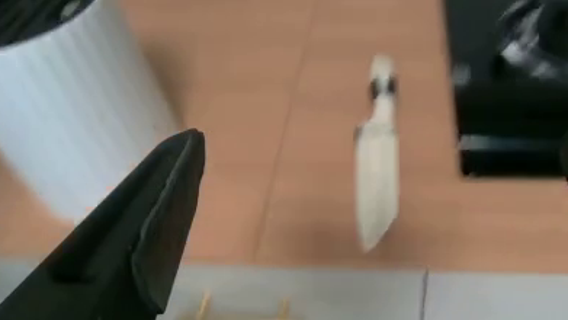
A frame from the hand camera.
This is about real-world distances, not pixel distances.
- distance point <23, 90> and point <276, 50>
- 36.3 centimeters
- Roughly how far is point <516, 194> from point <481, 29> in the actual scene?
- 29.0 centimeters
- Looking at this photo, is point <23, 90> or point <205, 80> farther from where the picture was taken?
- Point <205, 80>
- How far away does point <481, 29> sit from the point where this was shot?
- 65.2 centimeters
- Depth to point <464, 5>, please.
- 69.6 centimeters
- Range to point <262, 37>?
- 71.0 centimeters
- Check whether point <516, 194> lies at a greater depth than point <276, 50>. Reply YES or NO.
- NO
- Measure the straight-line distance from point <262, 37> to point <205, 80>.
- 11.5 centimeters
